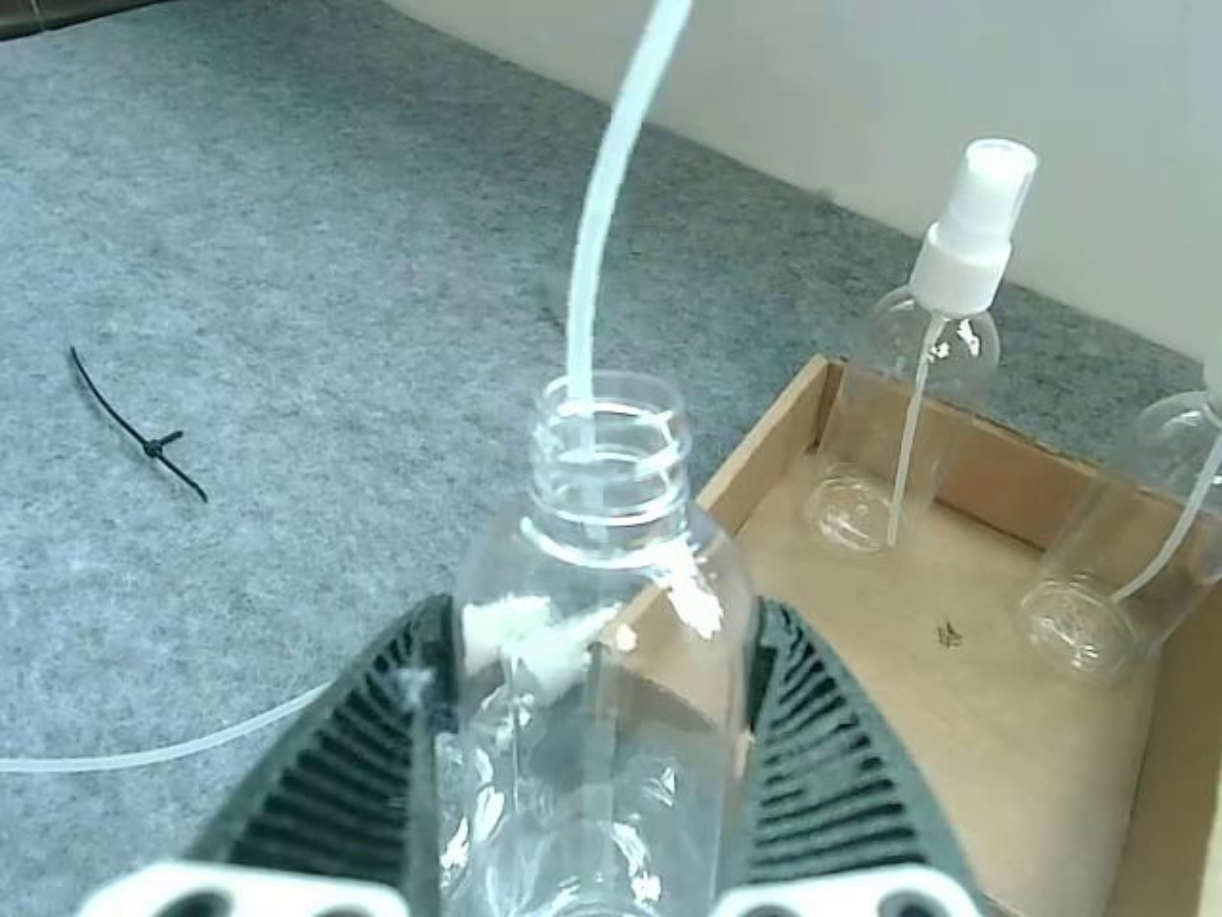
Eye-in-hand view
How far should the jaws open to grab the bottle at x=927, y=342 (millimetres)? 39 millimetres wide.
